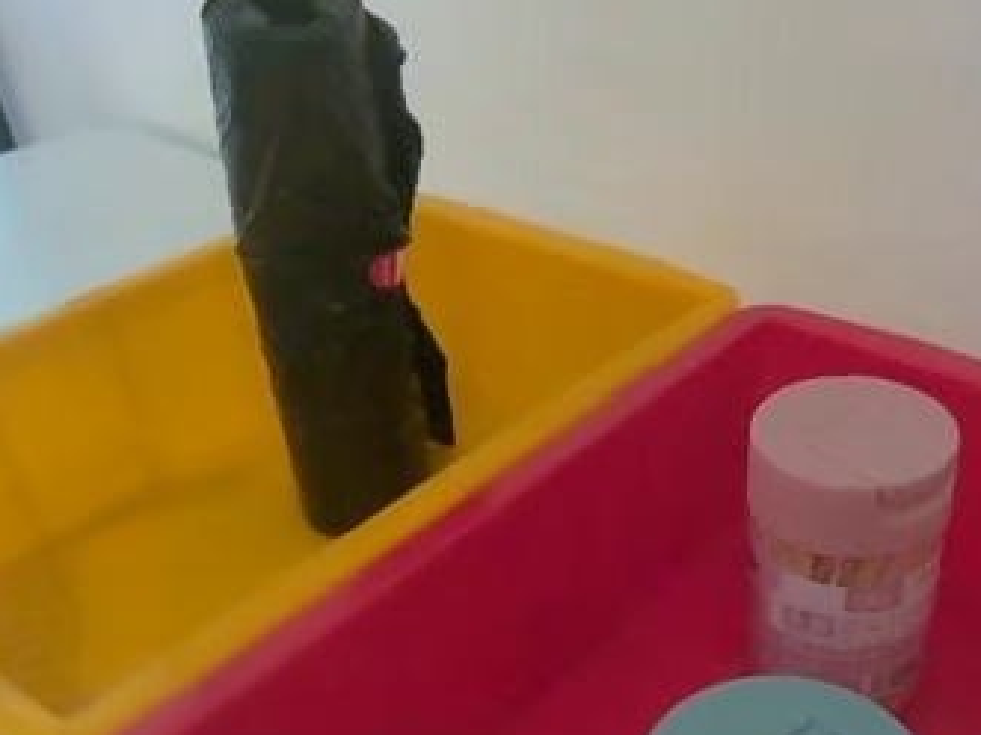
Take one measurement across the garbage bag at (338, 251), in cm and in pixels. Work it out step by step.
Actual size ≈ 4.7 cm
Edges: (240, 268), (410, 239)
Size in the image = √((410 − 240)² + (268 − 239)²) = 172 px
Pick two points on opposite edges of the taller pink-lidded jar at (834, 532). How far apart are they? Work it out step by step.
Actual size ≈ 4.4 cm
Edges: (752, 519), (939, 550)
Size in the image = √((939 − 752)² + (550 − 519)²) = 190 px
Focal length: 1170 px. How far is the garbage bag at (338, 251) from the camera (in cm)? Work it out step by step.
Distance from the camera = focal length × actual size ÷ size in the image = 1170 × 4.7 ÷ 172 = 32.0 cm
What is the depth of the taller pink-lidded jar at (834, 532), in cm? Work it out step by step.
Distance from the camera = focal length × actual size ÷ size in the image = 1170 × 4.4 ÷ 190 = 27.1 cm
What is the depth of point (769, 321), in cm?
34.7
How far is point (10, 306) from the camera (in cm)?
50.6
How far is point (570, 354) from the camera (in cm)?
40.3
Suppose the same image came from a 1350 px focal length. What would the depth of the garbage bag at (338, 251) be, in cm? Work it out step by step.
Distance from the camera = focal length × actual size ÷ size in the image = 1350 × 4.7 ÷ 172 = 36.9 cm
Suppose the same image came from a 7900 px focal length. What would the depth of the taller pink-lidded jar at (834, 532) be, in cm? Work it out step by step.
Distance from the camera = focal length × actual size ÷ size in the image = 7900 × 4.4 ÷ 190 = 182.9 cm
